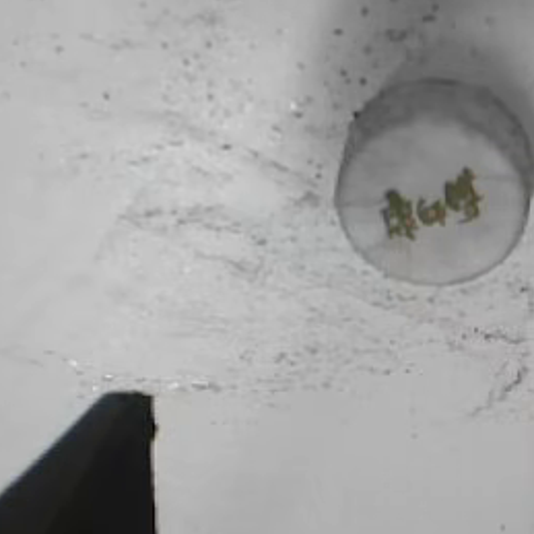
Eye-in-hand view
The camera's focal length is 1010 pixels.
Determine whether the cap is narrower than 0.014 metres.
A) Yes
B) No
B) No
